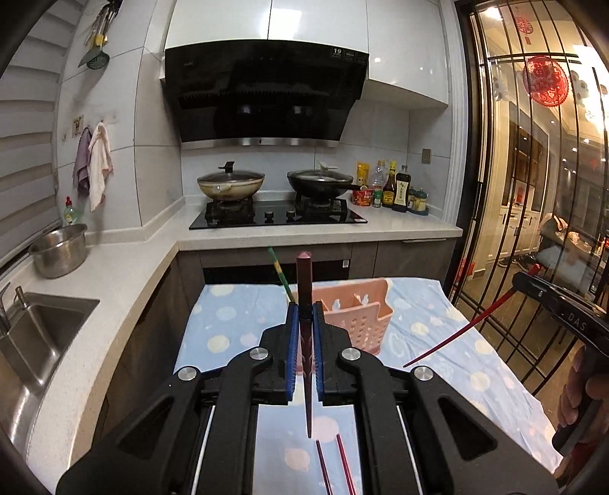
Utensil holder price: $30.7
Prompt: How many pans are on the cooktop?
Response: There are two pans on the cooktop.

Prompt: Give the depth of the green chopstick located at column 279, row 272 relative to the camera.
Response: 35.2 cm

Prompt: How far away does the point at column 447, row 278 sit from the point where this was shot?
Response: 116.4 cm

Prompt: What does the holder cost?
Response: $30.7

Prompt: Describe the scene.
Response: A black gripper holds a dark red stick upright above a table with a light blue dotted cloth and a pink basket. Behind it, a white kitchen counter holds a black cooktop with covered pans, and bottles stand beside it. A sink is on the left and a glass door with dark bars is on the right.

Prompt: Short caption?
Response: Gripper holding a chopstick in a kitchen

